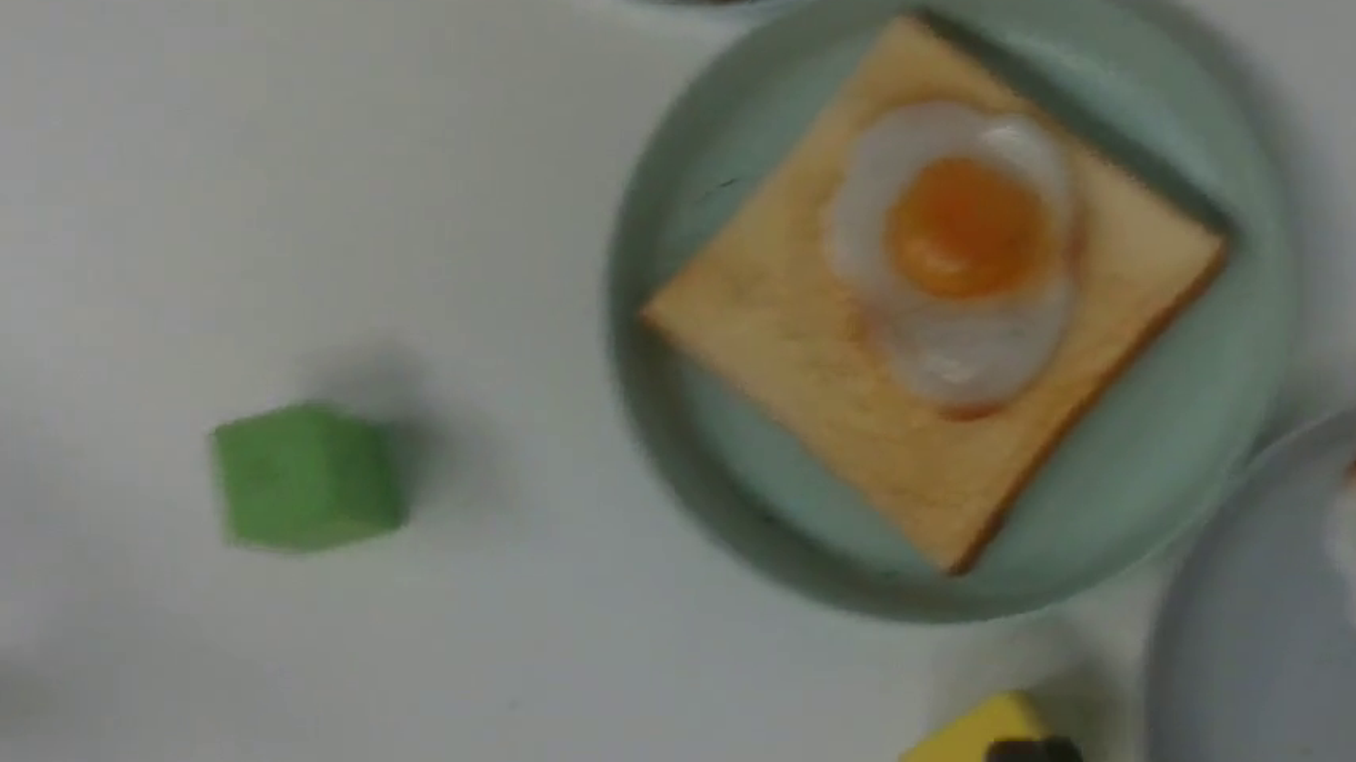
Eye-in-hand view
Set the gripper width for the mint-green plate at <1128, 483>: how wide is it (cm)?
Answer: Close to 18.6 centimeters.
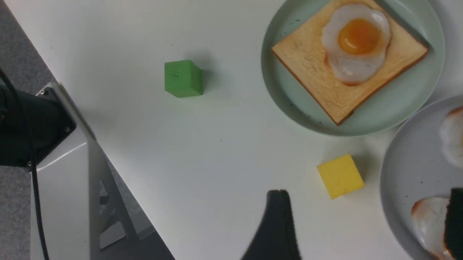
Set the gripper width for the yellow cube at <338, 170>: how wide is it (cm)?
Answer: Close to 3.4 centimeters.
